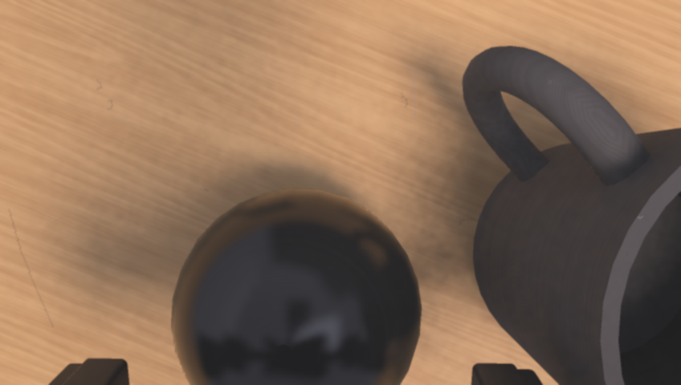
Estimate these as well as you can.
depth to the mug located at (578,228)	9.9 centimetres
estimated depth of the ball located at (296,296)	10.4 centimetres
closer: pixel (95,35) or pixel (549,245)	pixel (549,245)
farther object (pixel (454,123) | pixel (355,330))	pixel (454,123)
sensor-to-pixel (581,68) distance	16.5 centimetres
